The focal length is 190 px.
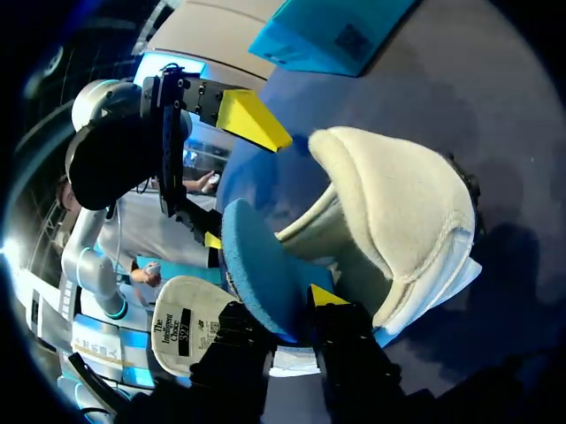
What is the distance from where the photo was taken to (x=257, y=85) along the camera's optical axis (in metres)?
1.42

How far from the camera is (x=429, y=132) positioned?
4.69 inches

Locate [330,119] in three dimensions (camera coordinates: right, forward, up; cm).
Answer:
(5.0, 23.6, 13.9)

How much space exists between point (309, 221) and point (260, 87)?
185.9 cm

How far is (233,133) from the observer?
8.0 centimetres

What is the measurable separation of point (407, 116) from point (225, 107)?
163 mm

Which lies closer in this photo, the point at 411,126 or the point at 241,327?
the point at 241,327

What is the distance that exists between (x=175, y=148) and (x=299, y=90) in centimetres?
32.5

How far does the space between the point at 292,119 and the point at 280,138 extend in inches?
11.61

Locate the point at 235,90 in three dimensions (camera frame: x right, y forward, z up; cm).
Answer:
(-2.9, 7.1, 6.1)

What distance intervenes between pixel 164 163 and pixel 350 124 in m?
0.21

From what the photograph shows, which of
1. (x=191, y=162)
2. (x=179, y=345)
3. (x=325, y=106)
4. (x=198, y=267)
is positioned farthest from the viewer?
(x=191, y=162)

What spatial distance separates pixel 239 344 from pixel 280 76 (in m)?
0.65

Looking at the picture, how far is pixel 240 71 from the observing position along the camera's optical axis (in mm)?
1269

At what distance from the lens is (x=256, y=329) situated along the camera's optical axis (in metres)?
0.07

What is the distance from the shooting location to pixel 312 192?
0.24m

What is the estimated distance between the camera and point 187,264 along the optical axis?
786mm

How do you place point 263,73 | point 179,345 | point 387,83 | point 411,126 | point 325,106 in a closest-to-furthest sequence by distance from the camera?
point 179,345 < point 411,126 < point 387,83 < point 325,106 < point 263,73

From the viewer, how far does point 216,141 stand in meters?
1.92

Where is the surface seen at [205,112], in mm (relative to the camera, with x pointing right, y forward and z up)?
(-46, 76, 54)

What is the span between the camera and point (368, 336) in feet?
0.18

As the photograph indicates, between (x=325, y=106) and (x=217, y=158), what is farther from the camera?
(x=217, y=158)

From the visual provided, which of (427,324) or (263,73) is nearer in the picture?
(427,324)
